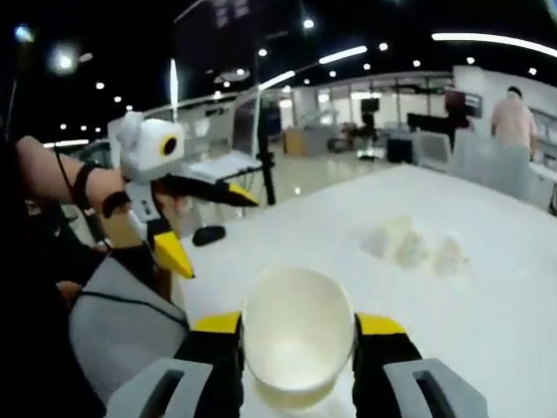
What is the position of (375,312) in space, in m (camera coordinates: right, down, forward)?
(0.144, 0.156, 0.270)

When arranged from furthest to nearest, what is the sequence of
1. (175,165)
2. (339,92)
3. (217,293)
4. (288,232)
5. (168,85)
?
1. (339,92)
2. (168,85)
3. (288,232)
4. (217,293)
5. (175,165)

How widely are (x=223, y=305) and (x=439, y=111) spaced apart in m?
6.159

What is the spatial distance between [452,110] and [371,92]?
11.587 feet

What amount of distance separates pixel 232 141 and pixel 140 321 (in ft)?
2.511

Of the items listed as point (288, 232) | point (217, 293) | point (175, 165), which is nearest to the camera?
point (175, 165)

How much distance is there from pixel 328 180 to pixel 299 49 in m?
3.185

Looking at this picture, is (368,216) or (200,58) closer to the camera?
(368,216)

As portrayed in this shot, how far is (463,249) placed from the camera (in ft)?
0.846

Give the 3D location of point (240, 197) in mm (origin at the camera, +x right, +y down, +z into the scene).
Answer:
(-55, -16, 308)

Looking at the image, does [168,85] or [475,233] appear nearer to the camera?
[475,233]

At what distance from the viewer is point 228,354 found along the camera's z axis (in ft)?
0.206

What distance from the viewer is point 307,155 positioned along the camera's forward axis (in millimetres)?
5336

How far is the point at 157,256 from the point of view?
0.624ft

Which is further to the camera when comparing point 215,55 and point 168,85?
point 168,85

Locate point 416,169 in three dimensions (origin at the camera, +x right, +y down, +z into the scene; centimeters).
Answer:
(72.5, -22.0, 94.8)

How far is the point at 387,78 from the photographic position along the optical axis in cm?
442.6

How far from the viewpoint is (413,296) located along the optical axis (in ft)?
0.908

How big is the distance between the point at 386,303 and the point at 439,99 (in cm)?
603.1

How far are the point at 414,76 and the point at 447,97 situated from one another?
3217mm

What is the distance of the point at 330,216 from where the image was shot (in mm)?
590

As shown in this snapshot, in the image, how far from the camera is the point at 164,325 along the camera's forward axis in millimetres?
258

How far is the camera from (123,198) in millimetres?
217
